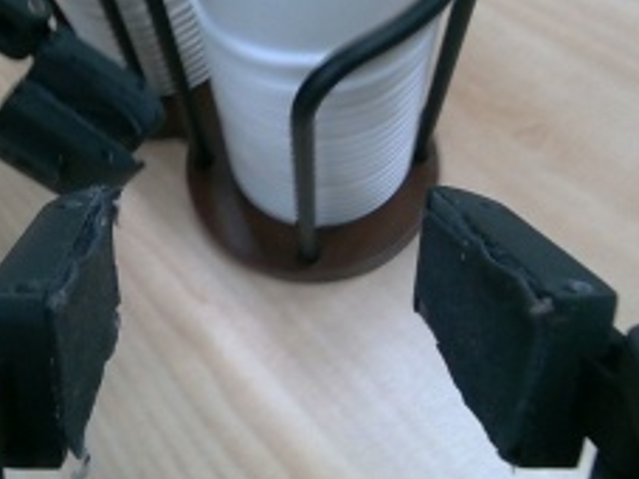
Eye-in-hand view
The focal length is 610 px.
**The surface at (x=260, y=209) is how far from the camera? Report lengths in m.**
Looks like 0.256 m.

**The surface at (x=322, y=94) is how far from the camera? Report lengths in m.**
Looks like 0.148 m.

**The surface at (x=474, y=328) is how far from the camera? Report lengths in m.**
Looks like 0.088 m.

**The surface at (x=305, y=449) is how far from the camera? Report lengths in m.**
Looks like 0.227 m.

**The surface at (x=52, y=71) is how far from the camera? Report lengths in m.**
Looks like 0.159 m.

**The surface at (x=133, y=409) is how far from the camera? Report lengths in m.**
Looks like 0.232 m.

